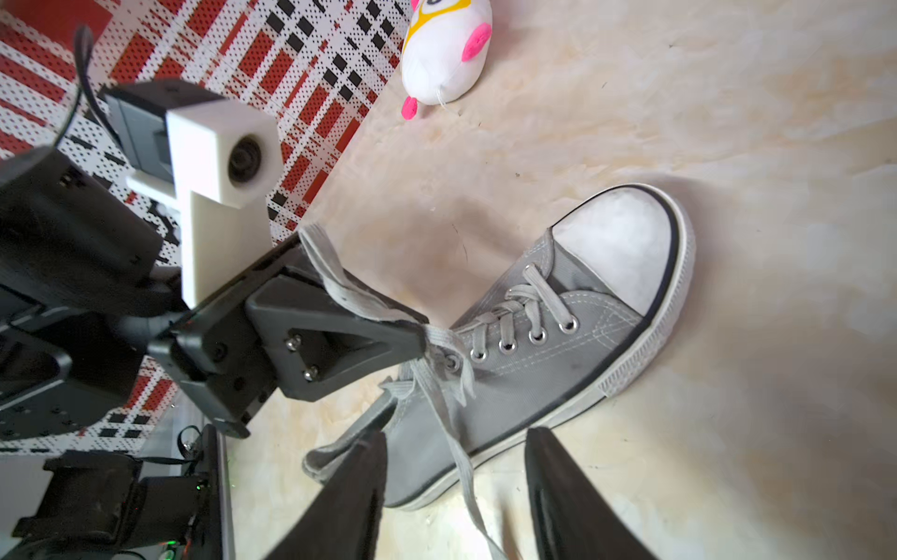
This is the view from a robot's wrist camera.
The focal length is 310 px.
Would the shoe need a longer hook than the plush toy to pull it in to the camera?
no

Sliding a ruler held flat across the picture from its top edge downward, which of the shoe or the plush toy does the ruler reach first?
the plush toy

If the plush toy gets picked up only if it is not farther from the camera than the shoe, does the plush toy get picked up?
no

